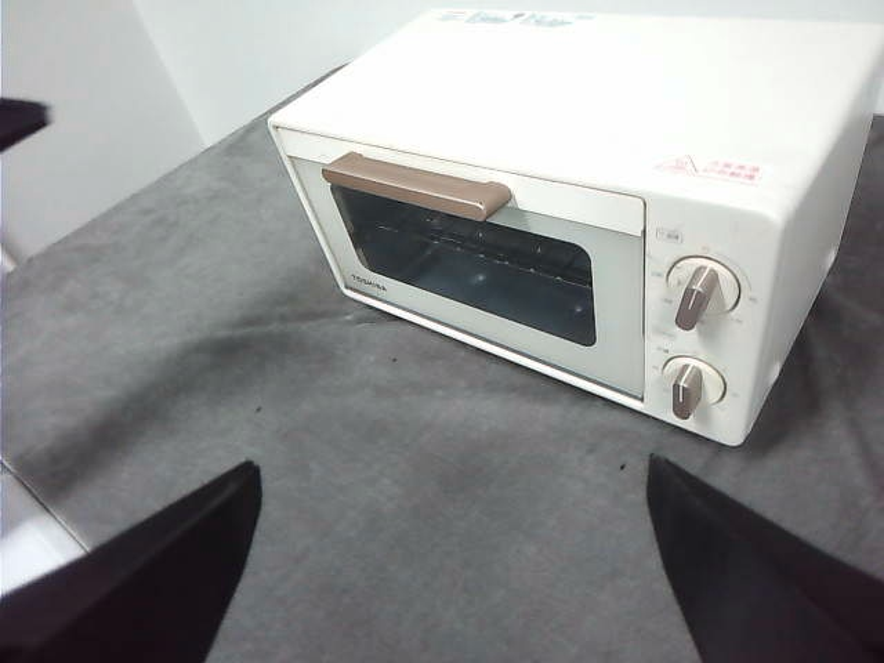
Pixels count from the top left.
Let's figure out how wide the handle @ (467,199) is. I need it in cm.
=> Approximately 2.4 cm.
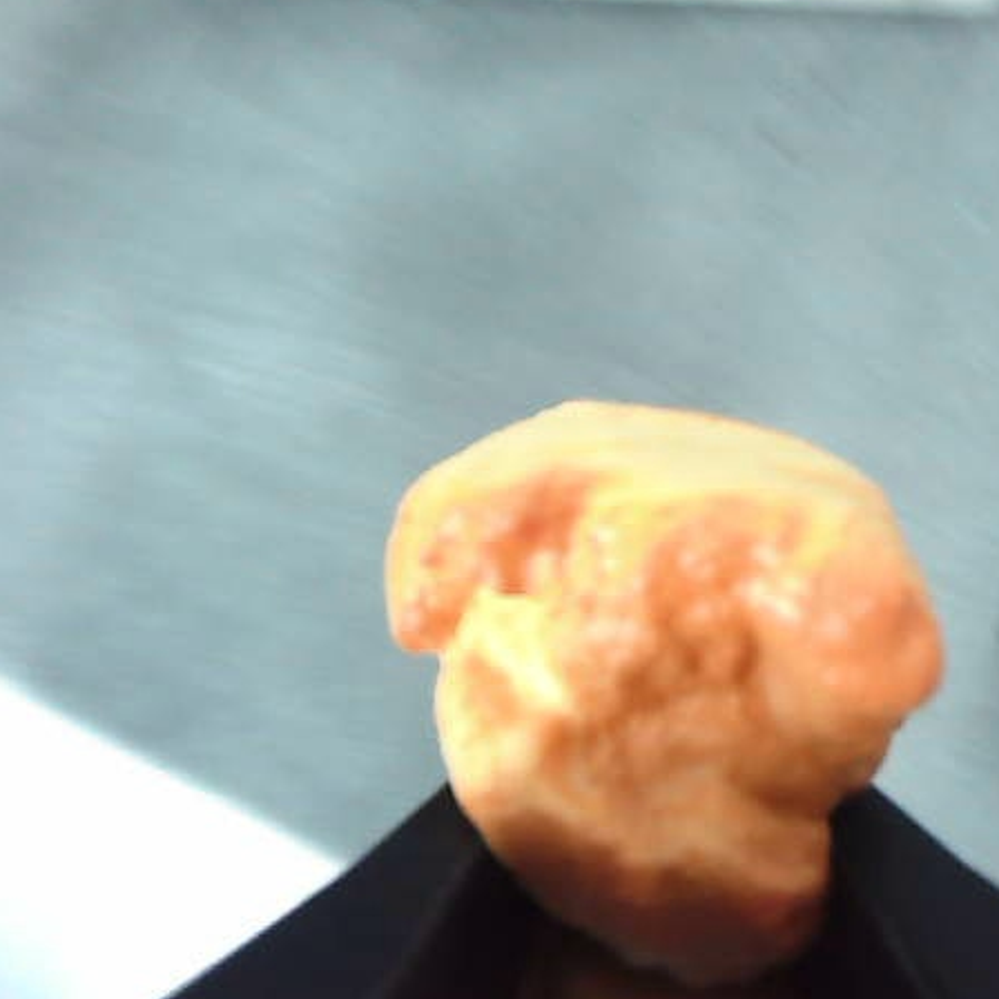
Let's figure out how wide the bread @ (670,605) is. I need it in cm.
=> Approximately 4.5 cm.
